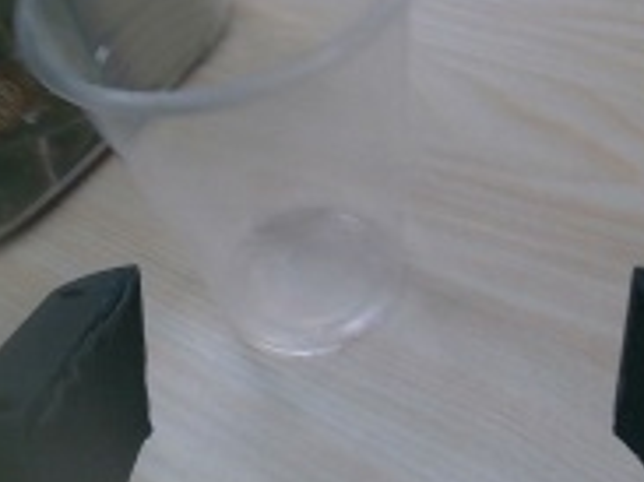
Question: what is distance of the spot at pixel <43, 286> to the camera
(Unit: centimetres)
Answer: Around 21.9cm

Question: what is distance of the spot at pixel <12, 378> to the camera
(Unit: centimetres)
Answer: Around 7.3cm

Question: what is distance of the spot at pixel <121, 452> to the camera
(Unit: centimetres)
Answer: Around 8.9cm

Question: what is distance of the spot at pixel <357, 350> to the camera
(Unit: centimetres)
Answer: Around 19.4cm

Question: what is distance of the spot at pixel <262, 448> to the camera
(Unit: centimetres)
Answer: Around 18.1cm

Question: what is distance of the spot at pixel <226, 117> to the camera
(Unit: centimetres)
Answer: Around 12.3cm

